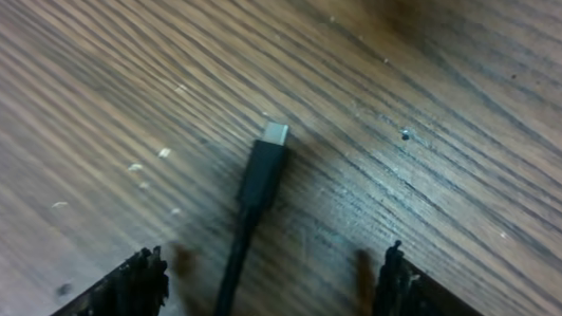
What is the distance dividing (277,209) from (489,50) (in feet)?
0.30

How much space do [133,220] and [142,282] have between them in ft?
0.12

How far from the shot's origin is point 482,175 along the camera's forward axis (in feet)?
0.37

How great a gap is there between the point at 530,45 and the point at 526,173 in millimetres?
46

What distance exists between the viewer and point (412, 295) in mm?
76

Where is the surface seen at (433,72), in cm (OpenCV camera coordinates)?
(5.3, -3.0, 11.9)

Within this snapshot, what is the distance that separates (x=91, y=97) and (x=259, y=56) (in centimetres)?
6.1

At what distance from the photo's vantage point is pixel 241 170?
0.374 feet

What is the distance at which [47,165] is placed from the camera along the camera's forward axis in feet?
0.38

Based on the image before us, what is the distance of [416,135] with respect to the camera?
0.12 m

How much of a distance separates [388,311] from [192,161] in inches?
2.89

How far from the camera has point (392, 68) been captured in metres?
0.12

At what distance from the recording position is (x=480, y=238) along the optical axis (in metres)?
0.11

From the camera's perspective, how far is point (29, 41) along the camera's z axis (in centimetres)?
12.1

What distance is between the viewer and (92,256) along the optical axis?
0.363 feet

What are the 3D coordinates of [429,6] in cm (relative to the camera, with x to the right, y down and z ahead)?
(5.4, -5.5, 12.2)

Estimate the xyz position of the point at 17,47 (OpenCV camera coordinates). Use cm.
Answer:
(-9.6, -4.0, 12.1)

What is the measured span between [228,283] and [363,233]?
0.150 ft
